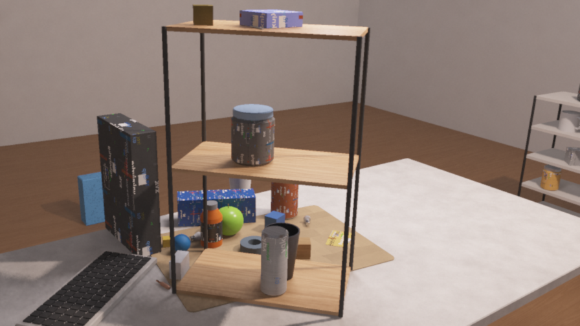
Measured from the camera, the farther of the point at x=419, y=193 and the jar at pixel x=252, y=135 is the point at x=419, y=193.
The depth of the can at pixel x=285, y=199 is 1.488 m.
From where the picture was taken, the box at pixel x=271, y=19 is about 0.999 m away.
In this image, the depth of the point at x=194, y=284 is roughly 1.166 m.
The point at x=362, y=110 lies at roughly 1.145 m from the camera.
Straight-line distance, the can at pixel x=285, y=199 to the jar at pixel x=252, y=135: 0.456 m.
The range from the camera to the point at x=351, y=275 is 1.244 m.
